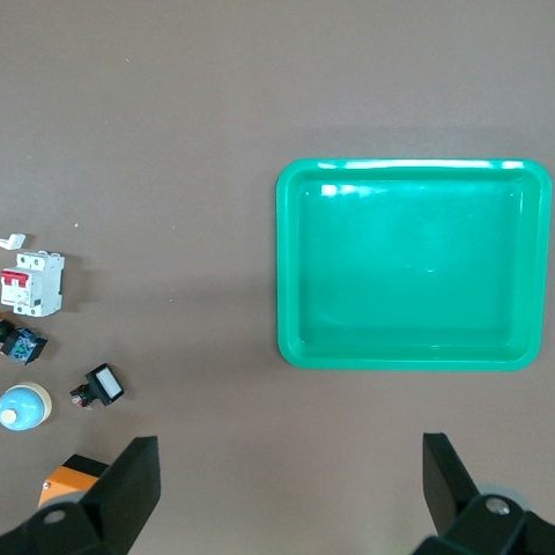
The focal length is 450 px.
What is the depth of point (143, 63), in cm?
55.4
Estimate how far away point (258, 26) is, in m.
0.542
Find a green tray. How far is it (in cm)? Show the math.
Location: (412, 260)
Edges: (278, 265), (545, 265)
Size in pixels = 545 − 278 = 267 px
Real size ≈ 33.1 cm
Depth = focal length × real size / size in pixels = 450 × 33.1 / 267 = 55.8 cm
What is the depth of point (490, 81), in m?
0.542
